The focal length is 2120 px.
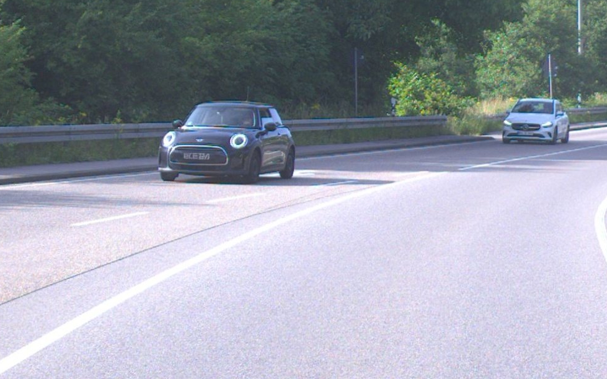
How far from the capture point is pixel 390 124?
216 feet

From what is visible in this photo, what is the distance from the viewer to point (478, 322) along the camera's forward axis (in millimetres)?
14494

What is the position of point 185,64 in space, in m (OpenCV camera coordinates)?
(-2.86, -3.01, 51.33)

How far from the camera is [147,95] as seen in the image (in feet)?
158

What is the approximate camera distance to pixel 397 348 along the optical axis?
1285cm

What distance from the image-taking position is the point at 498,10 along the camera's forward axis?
224 feet

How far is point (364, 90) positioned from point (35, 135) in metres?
30.4

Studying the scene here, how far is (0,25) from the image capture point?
45.5m

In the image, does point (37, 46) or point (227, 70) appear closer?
point (37, 46)

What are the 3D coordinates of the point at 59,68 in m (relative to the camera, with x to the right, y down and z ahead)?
(-5.47, -2.70, 47.90)

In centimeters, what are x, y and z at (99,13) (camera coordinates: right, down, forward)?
(-440, -377, 4598)

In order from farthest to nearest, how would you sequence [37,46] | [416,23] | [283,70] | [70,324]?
[416,23]
[283,70]
[37,46]
[70,324]

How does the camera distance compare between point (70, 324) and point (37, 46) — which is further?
point (37, 46)

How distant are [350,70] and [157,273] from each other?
46.1m

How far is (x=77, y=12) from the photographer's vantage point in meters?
46.3

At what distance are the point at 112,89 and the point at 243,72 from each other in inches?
497

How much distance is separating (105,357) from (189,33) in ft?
117

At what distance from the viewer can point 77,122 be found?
41.8 m

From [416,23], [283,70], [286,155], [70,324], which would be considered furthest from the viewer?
[416,23]

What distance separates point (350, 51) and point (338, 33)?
473 cm

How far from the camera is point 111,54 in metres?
46.2

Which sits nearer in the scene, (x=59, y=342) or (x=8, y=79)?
(x=59, y=342)

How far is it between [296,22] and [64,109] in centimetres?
1604
